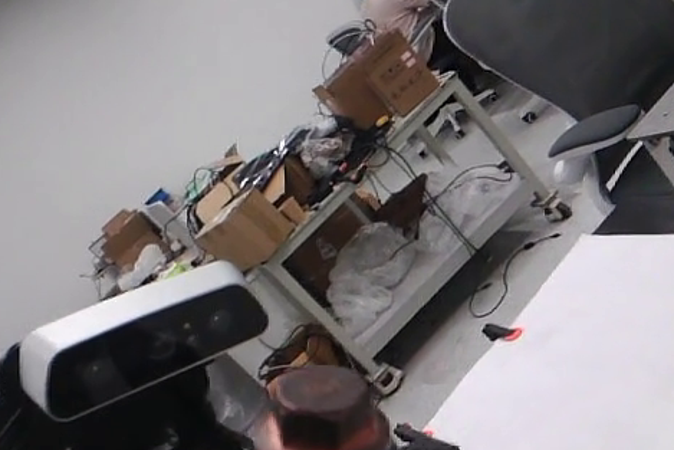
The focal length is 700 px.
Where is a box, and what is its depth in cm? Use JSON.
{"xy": [249, 229], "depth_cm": 212.0}
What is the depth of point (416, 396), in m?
2.097
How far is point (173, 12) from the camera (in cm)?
324.8
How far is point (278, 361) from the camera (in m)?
2.518
